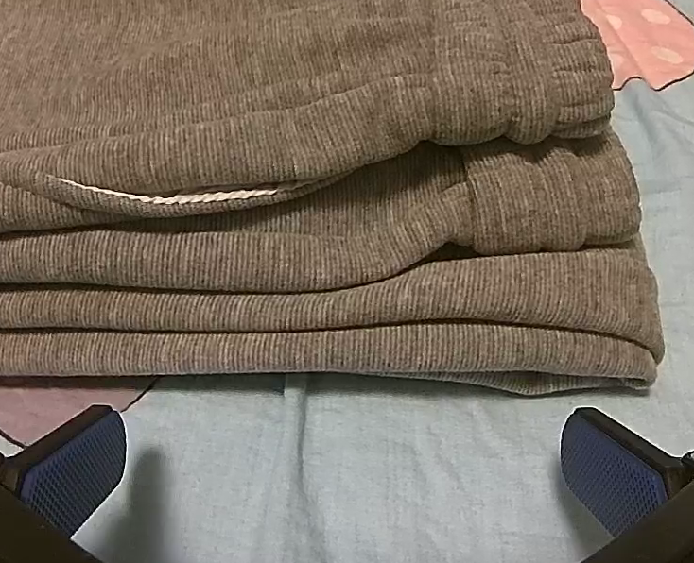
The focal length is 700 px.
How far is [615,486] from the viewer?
11.1cm

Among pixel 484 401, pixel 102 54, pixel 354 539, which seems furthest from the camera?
pixel 102 54

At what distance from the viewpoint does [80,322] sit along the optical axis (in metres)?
0.180

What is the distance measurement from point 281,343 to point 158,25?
136mm

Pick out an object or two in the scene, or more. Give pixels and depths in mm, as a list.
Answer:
- grey pants (182, 119): 184 mm

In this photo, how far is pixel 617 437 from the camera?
112 mm

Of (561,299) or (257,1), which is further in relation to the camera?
(257,1)

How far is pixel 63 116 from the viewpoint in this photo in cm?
21.0

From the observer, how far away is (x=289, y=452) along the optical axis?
181mm

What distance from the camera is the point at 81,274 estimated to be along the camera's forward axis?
174 mm

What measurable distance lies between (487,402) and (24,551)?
5.82 inches

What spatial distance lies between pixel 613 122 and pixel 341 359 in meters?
0.158

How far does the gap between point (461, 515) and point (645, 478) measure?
7.9cm

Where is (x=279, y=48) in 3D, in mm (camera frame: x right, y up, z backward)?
(-21, 71, -207)

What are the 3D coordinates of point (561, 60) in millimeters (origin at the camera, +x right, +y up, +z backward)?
(58, 59, -176)

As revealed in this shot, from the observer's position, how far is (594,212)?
0.612 feet

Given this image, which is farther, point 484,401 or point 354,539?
point 484,401

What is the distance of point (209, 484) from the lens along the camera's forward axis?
0.174 m
